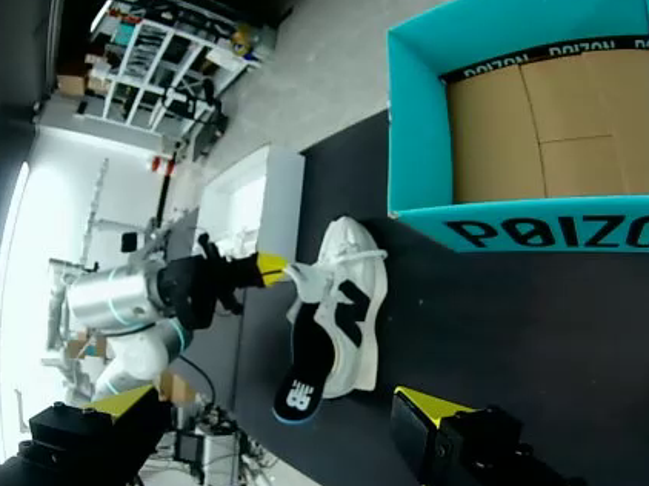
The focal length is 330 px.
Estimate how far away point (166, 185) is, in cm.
501.8
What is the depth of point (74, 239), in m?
4.131
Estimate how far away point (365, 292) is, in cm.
46.4
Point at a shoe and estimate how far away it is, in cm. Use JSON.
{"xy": [342, 291], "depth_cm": 45.6}
